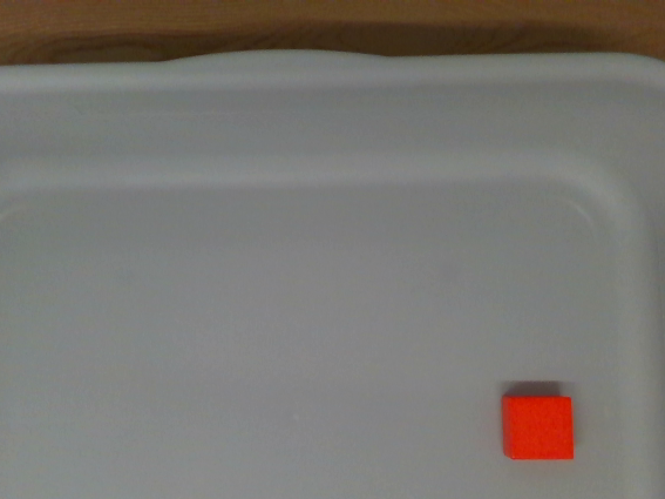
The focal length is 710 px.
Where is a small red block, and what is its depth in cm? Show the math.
Location: (537, 426)
Endpoints: (503, 427), (572, 427)
Apparent size = 572 - 503 = 69 px
True size ≈ 4.7 cm
Distance = focal length * true size / apparent size = 710 * 4.7 / 69 = 48.4 cm
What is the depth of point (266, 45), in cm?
55.9
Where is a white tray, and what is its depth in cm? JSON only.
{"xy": [306, 107], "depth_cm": 48.2}
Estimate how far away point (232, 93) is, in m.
0.450
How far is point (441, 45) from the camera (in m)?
0.556
